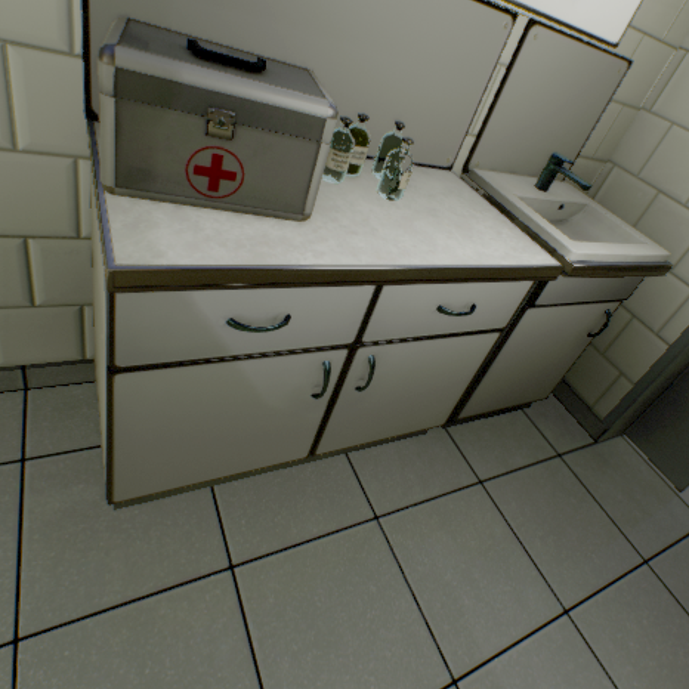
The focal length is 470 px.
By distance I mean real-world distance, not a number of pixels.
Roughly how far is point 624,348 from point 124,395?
2071mm

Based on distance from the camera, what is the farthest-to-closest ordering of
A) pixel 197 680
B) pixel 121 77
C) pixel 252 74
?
pixel 197 680 → pixel 252 74 → pixel 121 77

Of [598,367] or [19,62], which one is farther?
[598,367]

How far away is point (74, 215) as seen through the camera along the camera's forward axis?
4.46 ft

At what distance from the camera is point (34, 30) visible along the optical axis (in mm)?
1035

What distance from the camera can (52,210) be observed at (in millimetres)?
1327

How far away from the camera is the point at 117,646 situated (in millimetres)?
1272

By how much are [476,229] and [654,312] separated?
1.15 m

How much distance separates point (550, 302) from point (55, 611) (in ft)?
5.51

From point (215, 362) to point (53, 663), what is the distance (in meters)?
0.78

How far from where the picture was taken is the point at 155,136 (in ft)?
2.98

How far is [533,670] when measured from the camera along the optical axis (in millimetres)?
1474

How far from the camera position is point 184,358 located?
3.64ft

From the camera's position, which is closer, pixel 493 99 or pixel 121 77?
pixel 121 77

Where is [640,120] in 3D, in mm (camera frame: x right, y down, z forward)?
(1319, -997, 1932)

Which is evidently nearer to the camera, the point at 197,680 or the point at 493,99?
the point at 197,680

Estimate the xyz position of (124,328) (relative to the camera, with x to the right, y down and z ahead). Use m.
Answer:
(-0.44, -0.04, 0.99)

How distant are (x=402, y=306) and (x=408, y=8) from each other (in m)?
0.86

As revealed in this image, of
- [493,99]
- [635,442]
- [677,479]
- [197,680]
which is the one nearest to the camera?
[197,680]

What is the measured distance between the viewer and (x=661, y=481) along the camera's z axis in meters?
2.23

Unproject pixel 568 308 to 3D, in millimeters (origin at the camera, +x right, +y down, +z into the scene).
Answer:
(850, -141, 1724)

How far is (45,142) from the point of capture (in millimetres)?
1201

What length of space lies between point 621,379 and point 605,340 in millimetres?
193
